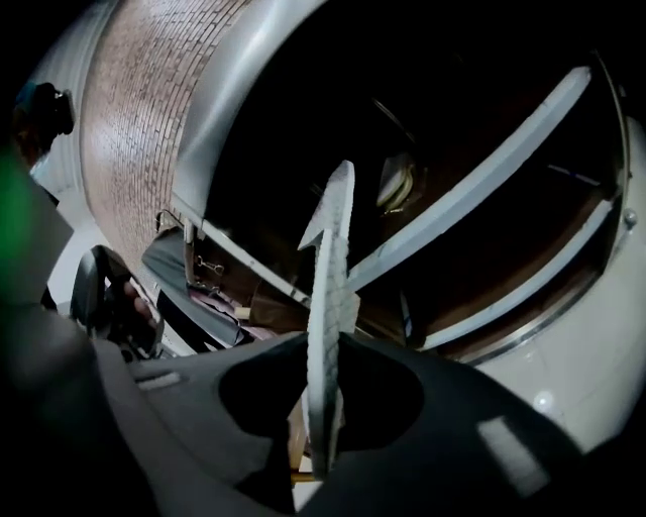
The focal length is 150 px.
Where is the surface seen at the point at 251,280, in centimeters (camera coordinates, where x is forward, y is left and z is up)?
(29.3, 14.6, -4.5)

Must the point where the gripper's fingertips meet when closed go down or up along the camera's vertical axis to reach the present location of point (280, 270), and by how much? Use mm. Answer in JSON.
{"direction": "up", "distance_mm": 34}

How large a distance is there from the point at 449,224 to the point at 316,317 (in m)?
0.180

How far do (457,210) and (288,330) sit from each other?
34.2cm

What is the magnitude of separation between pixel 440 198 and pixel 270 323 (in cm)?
34.1

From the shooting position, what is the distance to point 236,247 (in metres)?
0.207

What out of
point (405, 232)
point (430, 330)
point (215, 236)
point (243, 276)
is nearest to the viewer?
point (405, 232)

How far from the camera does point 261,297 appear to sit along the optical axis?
0.266m

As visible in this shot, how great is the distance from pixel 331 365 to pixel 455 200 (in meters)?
0.205

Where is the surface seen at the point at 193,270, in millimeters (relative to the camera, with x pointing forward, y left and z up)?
(283, 294, -27)

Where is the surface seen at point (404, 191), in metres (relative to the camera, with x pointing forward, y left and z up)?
(0.223, -0.132, 0.110)

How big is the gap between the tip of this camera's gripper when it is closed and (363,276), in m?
0.128

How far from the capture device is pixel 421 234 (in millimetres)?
165

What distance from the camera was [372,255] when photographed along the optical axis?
0.676ft

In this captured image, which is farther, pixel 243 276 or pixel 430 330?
pixel 430 330

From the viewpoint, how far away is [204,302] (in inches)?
16.95

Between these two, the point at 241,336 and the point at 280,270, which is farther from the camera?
the point at 241,336

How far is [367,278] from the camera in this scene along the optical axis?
21.3 centimetres

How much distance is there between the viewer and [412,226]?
0.555ft

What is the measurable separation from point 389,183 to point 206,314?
0.640 meters

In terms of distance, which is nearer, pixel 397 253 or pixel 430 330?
pixel 397 253

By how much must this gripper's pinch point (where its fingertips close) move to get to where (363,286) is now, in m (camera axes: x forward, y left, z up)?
(0.122, -0.069, 0.010)

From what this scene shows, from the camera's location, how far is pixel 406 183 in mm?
222

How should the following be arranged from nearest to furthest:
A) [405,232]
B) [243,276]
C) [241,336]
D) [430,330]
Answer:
[405,232]
[243,276]
[430,330]
[241,336]

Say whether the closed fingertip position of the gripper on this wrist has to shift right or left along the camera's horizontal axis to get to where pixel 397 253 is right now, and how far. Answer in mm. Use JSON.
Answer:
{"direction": "right", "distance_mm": 100}

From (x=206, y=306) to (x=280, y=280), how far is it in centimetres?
41.3

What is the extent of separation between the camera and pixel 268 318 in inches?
10.80
